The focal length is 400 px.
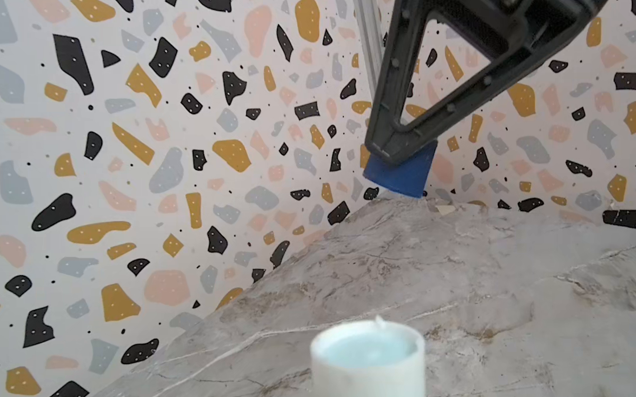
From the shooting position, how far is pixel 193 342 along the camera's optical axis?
21.94 inches

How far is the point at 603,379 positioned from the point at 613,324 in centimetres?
7.5

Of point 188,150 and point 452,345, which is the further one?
point 188,150

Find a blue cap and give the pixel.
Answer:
(401, 174)

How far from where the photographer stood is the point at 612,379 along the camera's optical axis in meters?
0.313

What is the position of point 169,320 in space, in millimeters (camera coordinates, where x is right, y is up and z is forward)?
(-212, -172, 604)

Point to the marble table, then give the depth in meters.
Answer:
[616, 366], 0.322 meters

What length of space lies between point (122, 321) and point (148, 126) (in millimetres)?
246

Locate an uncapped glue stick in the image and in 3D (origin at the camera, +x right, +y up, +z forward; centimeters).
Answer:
[369,395], at (0.9, -3.2, 6.5)

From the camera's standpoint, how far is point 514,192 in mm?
686

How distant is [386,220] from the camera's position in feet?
2.349

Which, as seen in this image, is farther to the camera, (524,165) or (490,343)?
(524,165)

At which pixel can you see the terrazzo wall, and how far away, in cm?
(4, 122), 48.3 cm

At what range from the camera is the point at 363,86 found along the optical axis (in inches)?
31.59

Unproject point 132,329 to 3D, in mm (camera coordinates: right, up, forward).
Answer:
(-251, -172, 574)

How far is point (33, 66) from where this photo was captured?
1.629ft

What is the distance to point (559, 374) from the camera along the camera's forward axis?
0.335m

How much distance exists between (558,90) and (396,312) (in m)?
0.409

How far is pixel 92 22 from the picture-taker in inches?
20.75

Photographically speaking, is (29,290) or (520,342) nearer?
(520,342)
